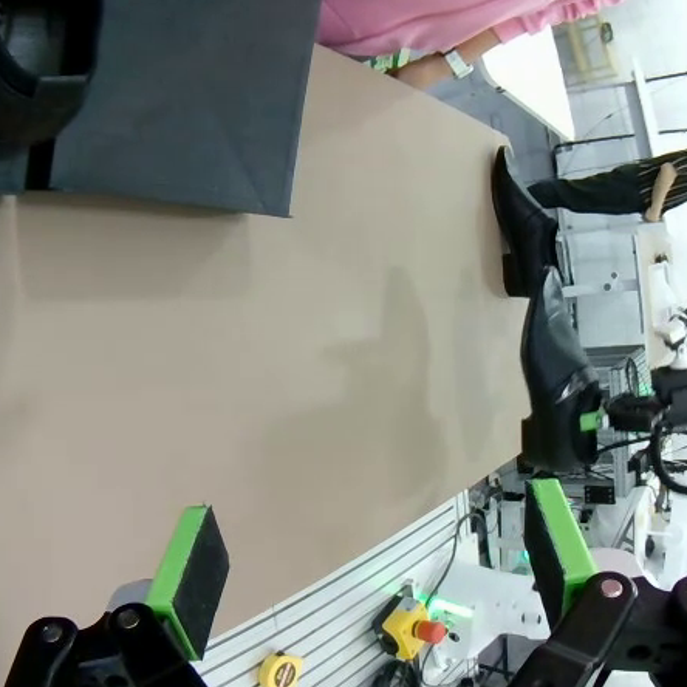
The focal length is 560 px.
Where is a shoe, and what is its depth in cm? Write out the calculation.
Location: (526, 228)
Endpoints: (498, 223), (549, 216)
Apparent size = √((549 - 498)² + (223 - 216)²) = 51 px
Actual size ≈ 8.9 cm
Depth = focal length × actual size / apparent size = 560 × 8.9 / 51 = 97.7 cm
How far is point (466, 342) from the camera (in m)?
0.832
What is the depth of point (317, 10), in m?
0.432
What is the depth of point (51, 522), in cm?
34.8
